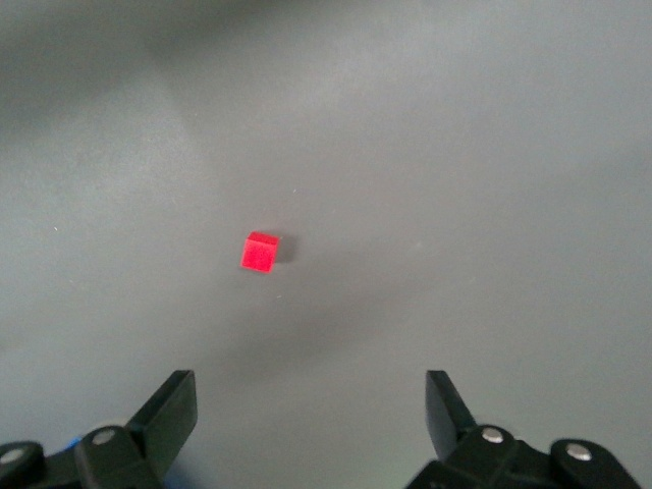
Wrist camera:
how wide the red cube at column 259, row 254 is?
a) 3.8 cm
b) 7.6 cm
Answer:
a)
